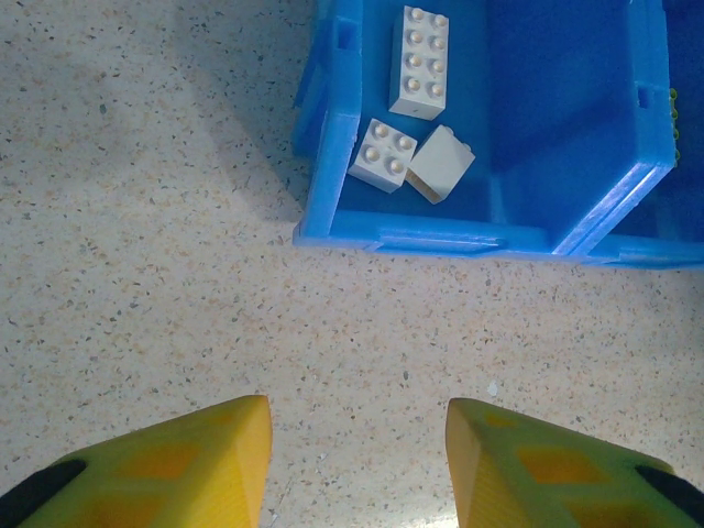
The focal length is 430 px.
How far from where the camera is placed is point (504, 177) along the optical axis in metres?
0.28

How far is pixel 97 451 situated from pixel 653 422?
0.38 meters

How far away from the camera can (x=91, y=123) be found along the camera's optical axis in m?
0.23

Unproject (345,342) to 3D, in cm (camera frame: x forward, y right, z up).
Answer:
(25.9, -0.4, -4.8)

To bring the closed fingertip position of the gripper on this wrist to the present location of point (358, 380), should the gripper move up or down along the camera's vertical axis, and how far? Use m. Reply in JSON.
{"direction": "down", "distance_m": 0.036}

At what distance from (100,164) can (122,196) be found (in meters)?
0.02

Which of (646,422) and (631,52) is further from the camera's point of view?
(646,422)

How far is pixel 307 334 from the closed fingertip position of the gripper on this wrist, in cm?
16.2

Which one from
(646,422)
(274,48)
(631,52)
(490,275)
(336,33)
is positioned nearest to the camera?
(336,33)

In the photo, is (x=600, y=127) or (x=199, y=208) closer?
(x=600, y=127)

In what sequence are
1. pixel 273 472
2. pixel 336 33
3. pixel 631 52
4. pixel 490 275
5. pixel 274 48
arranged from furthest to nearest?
pixel 490 275
pixel 274 48
pixel 273 472
pixel 631 52
pixel 336 33

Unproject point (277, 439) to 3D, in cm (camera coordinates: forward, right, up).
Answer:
(24.2, -4.2, -10.0)

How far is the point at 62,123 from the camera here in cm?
22.8

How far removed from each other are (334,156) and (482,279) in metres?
0.16

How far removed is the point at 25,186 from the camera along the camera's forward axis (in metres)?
0.22

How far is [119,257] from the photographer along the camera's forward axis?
0.23 meters

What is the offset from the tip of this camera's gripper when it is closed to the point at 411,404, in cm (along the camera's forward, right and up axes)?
(17.3, 3.6, -5.3)

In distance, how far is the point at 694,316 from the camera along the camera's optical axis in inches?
13.42

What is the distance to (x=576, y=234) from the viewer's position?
22.9 centimetres

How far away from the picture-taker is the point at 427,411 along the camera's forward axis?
0.27m

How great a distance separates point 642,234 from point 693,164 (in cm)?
5.9

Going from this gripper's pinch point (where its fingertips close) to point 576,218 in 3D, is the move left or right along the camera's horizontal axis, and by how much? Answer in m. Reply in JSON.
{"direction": "right", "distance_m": 0.116}

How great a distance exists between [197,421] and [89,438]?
0.18m

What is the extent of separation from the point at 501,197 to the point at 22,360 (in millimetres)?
289

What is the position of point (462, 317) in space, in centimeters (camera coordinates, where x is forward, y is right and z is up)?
(28.3, 7.3, -3.6)

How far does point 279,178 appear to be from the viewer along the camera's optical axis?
0.26 meters
